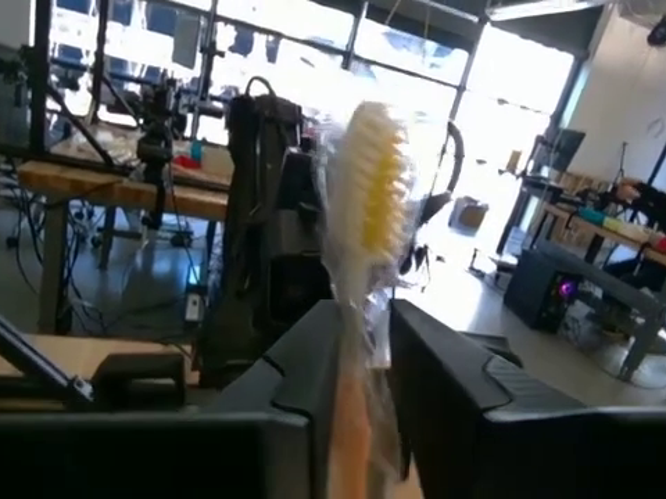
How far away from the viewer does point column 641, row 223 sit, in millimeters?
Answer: 3290
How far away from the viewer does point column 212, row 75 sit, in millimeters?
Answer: 3655
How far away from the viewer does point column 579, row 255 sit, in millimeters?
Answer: 3635
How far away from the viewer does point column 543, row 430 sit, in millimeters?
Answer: 47
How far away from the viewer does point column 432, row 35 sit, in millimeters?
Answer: 4041
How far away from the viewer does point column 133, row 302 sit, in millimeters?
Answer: 2280
